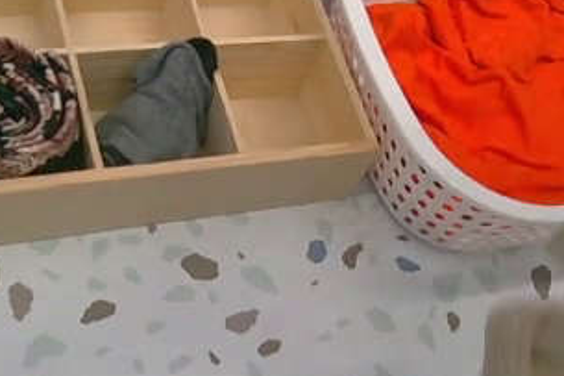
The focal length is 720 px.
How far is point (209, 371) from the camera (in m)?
0.377
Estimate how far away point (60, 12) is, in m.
0.382
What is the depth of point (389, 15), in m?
0.460
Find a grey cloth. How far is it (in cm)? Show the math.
Location: (158, 126)
Edge pixels: (156, 50), (156, 162)
Apparent span = 162 - 50 = 112 px
Actual span: about 6.1 cm
Depth = focal length * actual span / apparent span = 720 * 6.1 / 112 = 39.2 cm
